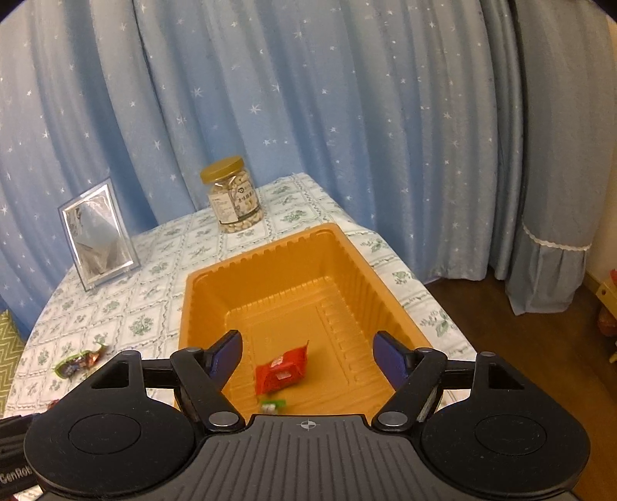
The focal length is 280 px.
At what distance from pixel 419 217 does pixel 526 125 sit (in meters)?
0.604

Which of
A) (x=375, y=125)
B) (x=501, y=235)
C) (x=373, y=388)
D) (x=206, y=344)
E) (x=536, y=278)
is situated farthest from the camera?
(x=501, y=235)

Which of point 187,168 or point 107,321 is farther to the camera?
point 187,168

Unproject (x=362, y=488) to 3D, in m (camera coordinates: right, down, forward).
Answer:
(0.009, 0.038, 0.038)

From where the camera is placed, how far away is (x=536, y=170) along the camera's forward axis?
2.542ft

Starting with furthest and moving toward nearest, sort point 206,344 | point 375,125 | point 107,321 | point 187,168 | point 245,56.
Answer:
point 375,125 > point 187,168 > point 245,56 > point 107,321 > point 206,344

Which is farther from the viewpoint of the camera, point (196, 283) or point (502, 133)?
point (502, 133)

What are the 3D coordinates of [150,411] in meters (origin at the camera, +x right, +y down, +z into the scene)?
(-0.036, 0.034, 0.054)

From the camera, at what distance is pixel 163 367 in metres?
0.081

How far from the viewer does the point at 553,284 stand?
90.7cm

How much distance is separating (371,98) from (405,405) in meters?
0.896

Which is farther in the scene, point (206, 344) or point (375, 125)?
point (375, 125)

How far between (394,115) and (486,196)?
1.891 ft

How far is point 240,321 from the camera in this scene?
36.9 cm

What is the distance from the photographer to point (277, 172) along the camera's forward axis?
79.8 cm

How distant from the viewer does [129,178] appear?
0.739 m

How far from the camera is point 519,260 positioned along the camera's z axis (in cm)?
102.9

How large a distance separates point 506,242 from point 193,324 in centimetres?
130.5

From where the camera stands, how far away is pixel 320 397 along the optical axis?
0.851 ft

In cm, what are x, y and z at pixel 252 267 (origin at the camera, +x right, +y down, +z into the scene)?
(-7.3, 0.1, 37.8)

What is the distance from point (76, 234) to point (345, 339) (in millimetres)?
634

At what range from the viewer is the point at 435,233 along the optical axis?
1.190 meters

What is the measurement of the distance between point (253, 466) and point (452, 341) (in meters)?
0.276
